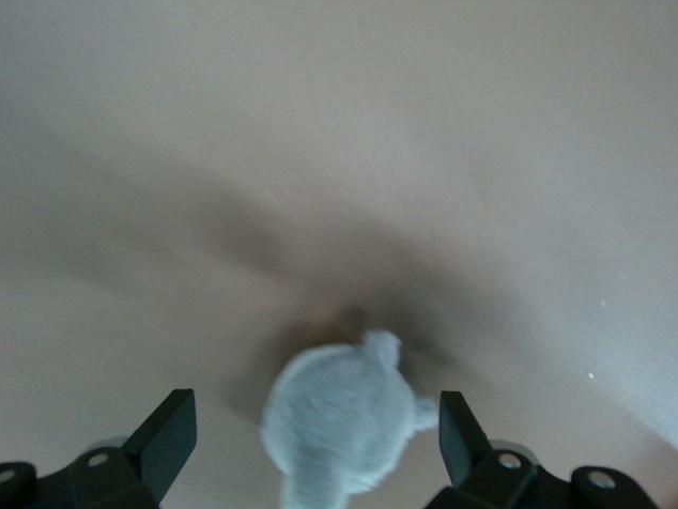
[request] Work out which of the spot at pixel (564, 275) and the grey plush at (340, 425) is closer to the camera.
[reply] the grey plush at (340, 425)
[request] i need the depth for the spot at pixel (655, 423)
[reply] 35.8 cm
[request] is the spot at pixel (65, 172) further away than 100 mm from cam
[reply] yep
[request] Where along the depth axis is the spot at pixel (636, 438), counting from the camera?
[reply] 36.0 cm
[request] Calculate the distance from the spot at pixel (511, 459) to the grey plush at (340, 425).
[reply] 12.1 cm
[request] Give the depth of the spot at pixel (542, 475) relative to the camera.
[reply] 10.3 cm
